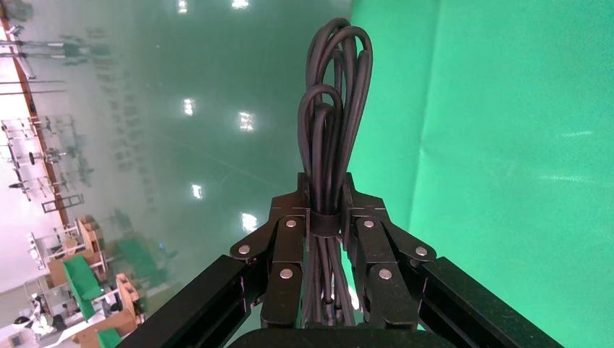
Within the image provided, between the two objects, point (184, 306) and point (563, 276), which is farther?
point (563, 276)

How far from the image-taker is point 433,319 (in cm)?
9.9

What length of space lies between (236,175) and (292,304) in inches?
23.23

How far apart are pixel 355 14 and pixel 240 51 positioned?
0.760 ft

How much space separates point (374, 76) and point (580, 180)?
232mm

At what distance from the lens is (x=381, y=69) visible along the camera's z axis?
0.375 meters

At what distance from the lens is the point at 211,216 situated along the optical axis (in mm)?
787

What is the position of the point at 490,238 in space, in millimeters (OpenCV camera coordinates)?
(205, 69, 351)

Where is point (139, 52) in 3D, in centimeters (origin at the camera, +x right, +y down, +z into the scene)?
(-42.2, -31.3, 78.3)

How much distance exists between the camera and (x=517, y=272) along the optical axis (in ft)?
1.122

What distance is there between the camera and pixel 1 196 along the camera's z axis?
3.106m

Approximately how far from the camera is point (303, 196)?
0.148 m

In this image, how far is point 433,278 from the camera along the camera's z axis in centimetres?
9.8

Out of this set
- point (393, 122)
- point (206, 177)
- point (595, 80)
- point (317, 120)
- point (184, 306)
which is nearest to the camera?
point (184, 306)

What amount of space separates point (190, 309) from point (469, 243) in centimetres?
36.4

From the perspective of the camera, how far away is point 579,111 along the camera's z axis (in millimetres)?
271

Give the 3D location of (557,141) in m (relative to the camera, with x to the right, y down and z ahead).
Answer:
(0.230, -0.034, 0.287)

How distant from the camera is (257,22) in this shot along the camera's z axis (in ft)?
1.579

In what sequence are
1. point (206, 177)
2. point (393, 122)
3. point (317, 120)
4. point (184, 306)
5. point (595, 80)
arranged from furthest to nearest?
point (206, 177), point (393, 122), point (595, 80), point (317, 120), point (184, 306)

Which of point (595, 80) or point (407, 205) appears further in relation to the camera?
point (407, 205)

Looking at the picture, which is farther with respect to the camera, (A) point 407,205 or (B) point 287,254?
(A) point 407,205

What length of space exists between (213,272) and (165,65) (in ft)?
2.433

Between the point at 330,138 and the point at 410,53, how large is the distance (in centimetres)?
25.8
